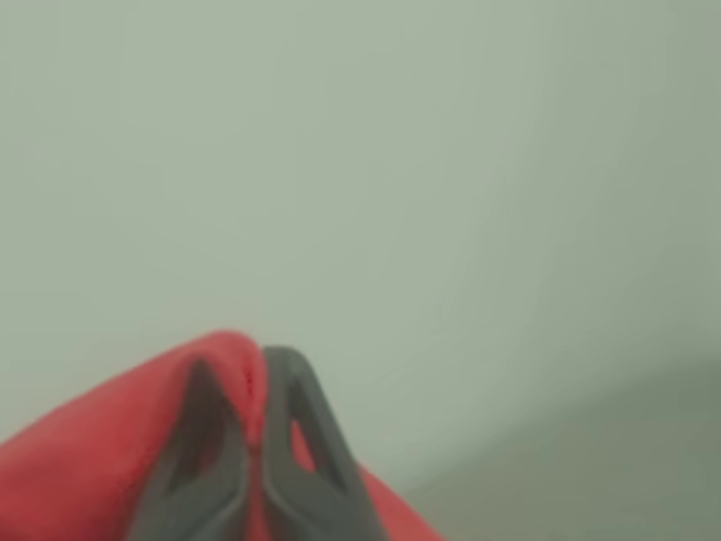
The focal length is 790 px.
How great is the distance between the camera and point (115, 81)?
0.602 meters

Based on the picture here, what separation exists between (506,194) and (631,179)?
22.0 cm

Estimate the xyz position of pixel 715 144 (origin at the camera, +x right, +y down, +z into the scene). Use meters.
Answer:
(0.489, -0.173, 1.150)

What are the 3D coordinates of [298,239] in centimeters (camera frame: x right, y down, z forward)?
(-5.9, -3.0, 75.5)

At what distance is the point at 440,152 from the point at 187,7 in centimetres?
32.1

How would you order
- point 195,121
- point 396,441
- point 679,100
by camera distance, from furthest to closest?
1. point 679,100
2. point 396,441
3. point 195,121

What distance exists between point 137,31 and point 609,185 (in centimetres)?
64.0

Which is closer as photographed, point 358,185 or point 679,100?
point 358,185

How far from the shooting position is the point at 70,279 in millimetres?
608

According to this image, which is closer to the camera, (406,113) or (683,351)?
(406,113)

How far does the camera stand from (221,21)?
2.140ft

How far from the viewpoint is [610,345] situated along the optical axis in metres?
1.096

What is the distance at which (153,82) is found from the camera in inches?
24.59

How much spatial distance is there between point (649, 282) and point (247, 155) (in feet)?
2.156

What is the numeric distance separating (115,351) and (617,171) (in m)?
0.676

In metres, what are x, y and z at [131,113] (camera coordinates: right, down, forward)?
(-0.182, -0.125, 0.617)

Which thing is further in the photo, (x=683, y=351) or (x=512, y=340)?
(x=683, y=351)

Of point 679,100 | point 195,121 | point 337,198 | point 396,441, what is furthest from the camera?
point 679,100

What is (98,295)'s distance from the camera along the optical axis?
0.627 meters

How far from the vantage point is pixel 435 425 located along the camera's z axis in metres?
0.929

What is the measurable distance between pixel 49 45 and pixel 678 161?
33.21 inches

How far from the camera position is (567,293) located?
3.355 ft

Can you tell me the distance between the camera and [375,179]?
0.800 m
